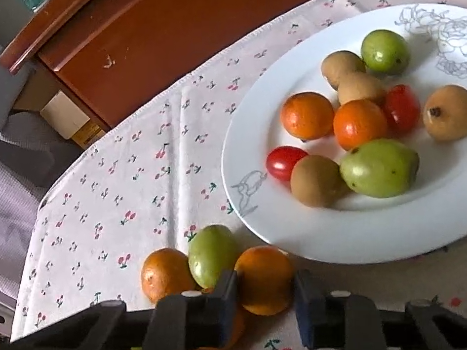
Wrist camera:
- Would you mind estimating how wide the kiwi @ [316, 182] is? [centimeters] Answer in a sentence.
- The span of the kiwi @ [316, 182] from edge to edge is 2.6 cm.
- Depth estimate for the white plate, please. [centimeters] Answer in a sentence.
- Measured from the camera, the white plate is 15.0 cm away.
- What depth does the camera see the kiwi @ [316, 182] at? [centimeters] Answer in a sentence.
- The depth of the kiwi @ [316, 182] is 17.5 cm.
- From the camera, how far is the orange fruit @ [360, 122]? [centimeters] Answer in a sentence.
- Relative to the camera, the orange fruit @ [360, 122] sits at a depth of 17.6 cm.
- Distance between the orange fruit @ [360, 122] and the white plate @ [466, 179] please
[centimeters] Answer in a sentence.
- Going straight from the orange fruit @ [360, 122] to the white plate @ [466, 179] covers 6.0 cm.
